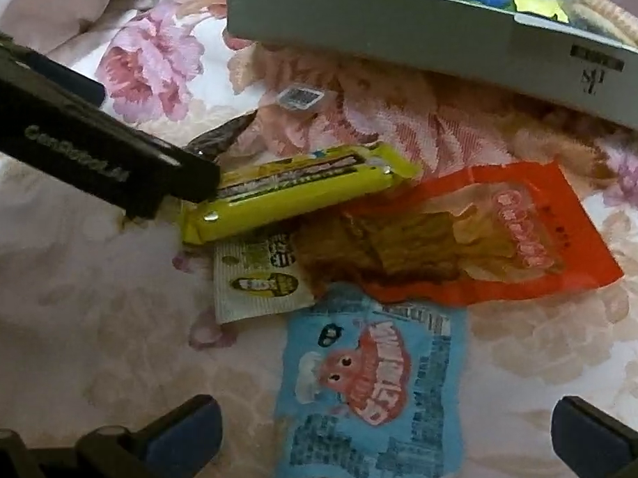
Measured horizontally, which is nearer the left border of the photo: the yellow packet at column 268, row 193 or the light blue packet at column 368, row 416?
the yellow packet
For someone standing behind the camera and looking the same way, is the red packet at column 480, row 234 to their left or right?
right
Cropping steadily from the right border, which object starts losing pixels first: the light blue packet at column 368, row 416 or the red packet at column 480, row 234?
the red packet
